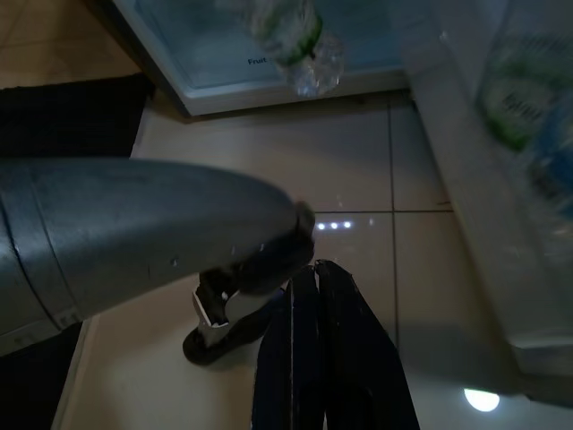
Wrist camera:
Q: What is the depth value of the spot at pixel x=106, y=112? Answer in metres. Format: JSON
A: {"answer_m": 0.898}
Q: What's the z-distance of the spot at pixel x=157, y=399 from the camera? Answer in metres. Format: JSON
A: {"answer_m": 0.577}
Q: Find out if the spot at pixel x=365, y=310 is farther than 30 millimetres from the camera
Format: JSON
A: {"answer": true}
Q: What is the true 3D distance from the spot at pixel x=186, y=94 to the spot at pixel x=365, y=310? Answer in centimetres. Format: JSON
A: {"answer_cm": 74.8}
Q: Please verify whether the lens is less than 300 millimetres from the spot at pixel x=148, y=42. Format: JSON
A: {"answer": false}
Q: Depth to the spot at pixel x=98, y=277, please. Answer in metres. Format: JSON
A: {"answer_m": 0.185}
